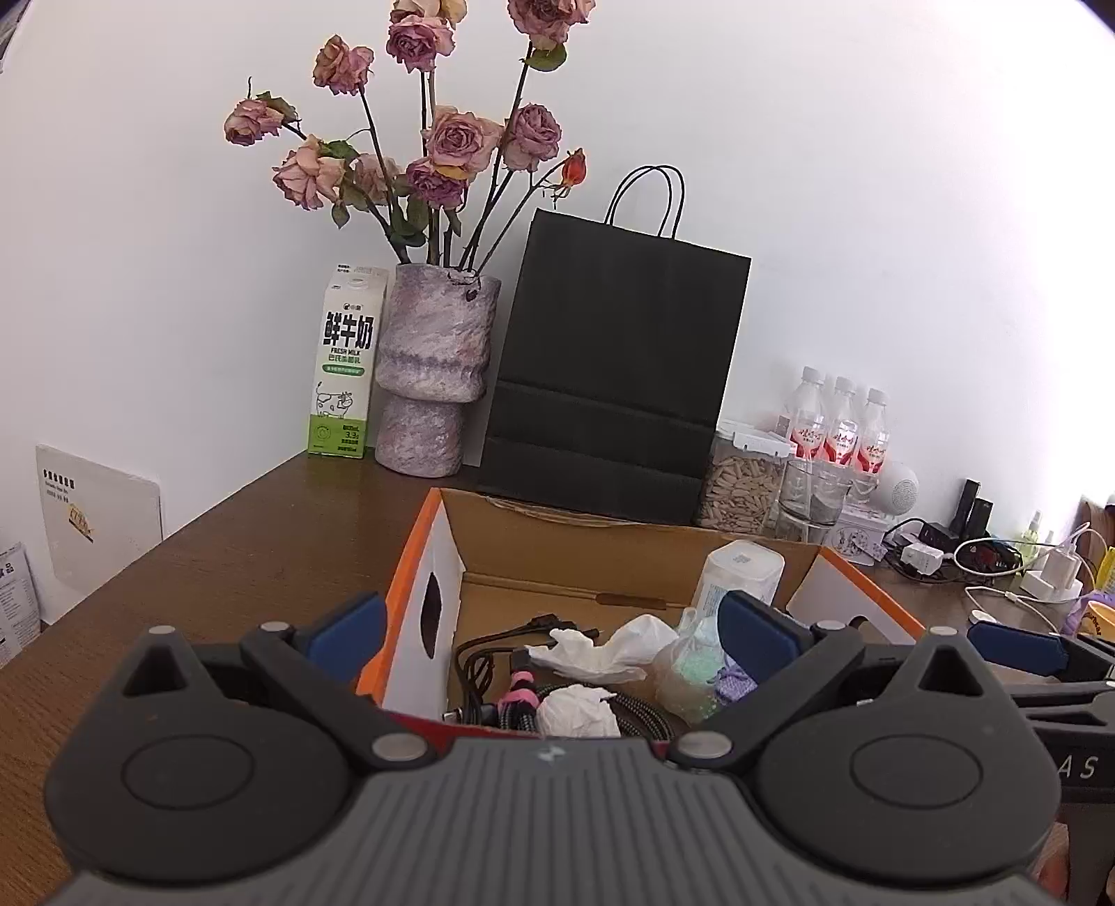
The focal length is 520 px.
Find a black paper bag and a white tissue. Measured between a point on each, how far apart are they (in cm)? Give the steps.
Black paper bag: at (621, 332), depth ≈ 55.2 cm
White tissue: at (644, 637), depth ≈ 25.2 cm
Offset across the image ≈ 23.5 cm
Depth offset = 55.2 − 25.2 = 30.0 cm
Straight-line distance = √(offset across the image² + depth offset²) = √(23.5² + 30.0²) = 38.1 cm
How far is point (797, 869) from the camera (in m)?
0.036
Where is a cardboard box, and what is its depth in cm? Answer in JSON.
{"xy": [481, 564], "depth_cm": 38.1}
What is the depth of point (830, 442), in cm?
64.3
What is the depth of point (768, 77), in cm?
55.0
